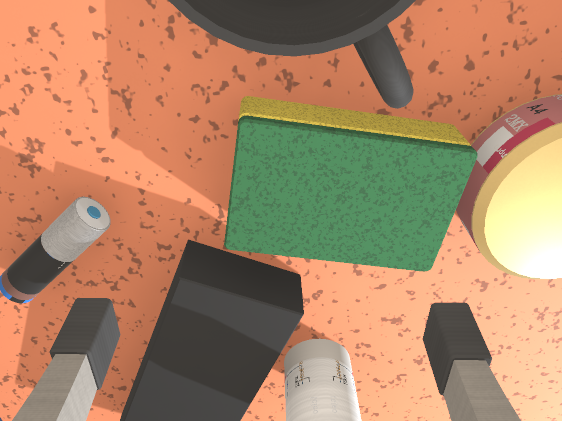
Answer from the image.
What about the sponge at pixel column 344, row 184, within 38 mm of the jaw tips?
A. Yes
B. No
B. No
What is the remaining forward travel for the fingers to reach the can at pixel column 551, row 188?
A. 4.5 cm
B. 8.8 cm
B. 8.8 cm
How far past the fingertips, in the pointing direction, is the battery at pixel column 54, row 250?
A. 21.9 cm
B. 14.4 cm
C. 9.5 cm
C. 9.5 cm
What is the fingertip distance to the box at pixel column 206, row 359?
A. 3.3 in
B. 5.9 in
B. 5.9 in
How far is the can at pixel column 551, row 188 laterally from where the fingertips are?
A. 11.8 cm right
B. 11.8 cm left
A. 11.8 cm right
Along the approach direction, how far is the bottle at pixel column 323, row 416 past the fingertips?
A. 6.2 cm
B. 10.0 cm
A. 6.2 cm
